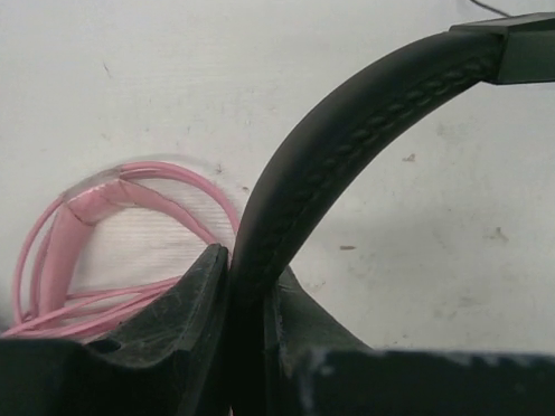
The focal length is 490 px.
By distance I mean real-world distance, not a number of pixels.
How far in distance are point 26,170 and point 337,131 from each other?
0.387m

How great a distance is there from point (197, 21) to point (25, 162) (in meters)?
0.193

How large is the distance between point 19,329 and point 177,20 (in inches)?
11.07

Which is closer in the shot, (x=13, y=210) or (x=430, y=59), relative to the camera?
(x=430, y=59)

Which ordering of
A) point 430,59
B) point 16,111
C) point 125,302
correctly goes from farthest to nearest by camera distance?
point 16,111 > point 125,302 > point 430,59

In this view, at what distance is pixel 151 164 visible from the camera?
0.399 m

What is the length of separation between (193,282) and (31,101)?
378 mm

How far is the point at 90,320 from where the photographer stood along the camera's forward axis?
1.232ft

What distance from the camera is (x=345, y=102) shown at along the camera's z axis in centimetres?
9.6

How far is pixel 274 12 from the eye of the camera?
0.424 metres

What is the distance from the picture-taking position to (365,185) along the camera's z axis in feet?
1.335

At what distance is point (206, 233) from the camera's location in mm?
398

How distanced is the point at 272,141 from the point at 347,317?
15.8 cm

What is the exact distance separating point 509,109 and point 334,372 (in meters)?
0.438

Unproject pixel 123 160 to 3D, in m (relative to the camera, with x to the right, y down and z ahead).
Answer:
(-0.131, -0.041, 0.409)

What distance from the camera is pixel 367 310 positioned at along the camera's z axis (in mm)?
395

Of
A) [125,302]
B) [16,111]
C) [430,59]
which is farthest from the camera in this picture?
[16,111]

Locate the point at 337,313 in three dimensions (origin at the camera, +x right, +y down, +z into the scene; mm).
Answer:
(48, 85, 395)

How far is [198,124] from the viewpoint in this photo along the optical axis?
413 mm

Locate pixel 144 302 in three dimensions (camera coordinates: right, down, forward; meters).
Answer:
(-0.108, 0.077, 0.392)

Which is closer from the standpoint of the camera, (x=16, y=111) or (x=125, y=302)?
(x=125, y=302)

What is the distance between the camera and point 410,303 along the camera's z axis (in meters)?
0.396

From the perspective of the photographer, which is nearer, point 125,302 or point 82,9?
point 125,302
